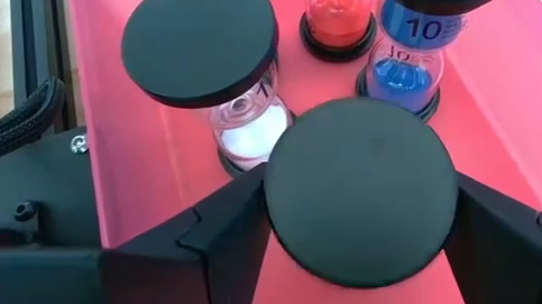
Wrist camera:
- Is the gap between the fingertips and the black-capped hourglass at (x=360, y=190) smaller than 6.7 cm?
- yep
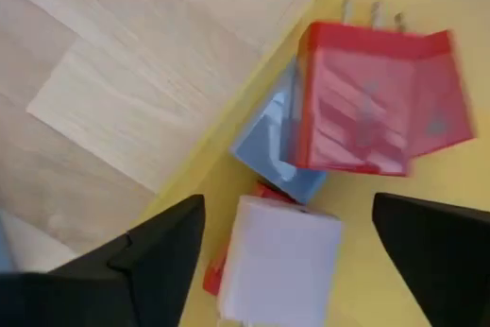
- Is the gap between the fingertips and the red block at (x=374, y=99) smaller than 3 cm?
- nope
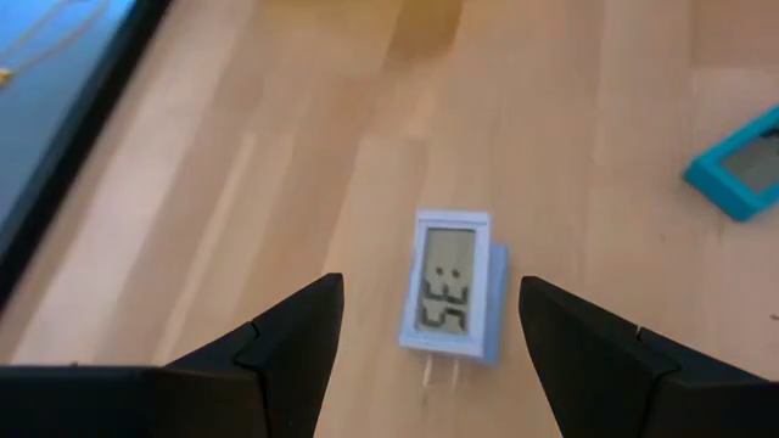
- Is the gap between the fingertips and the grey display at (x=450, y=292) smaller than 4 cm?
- nope
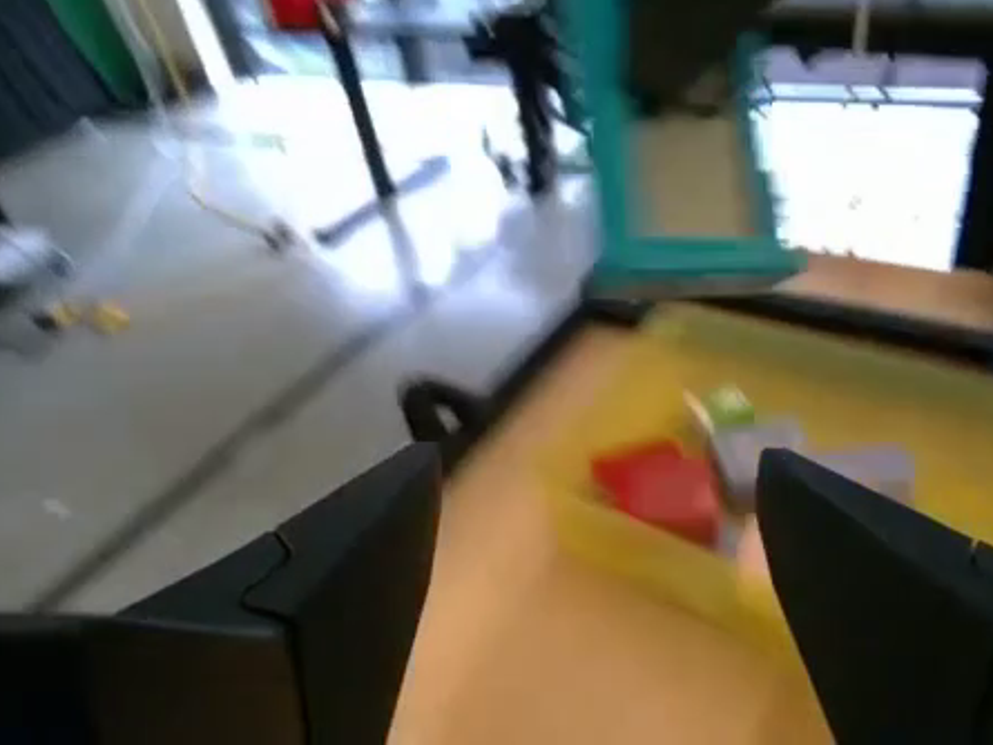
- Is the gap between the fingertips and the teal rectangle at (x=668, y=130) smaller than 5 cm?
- nope
